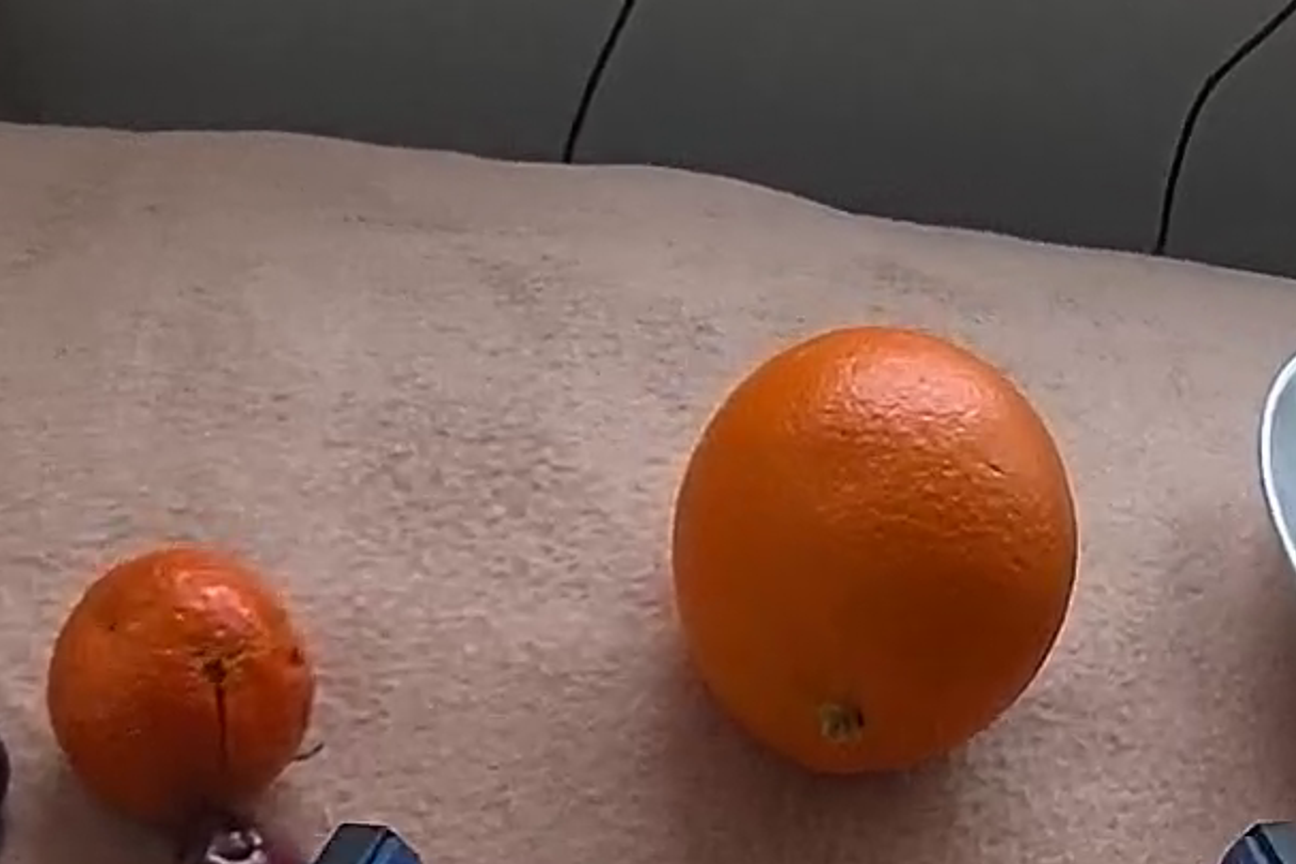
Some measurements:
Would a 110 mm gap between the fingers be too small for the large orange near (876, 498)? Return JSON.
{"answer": false}

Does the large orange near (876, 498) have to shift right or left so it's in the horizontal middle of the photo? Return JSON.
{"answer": "left"}

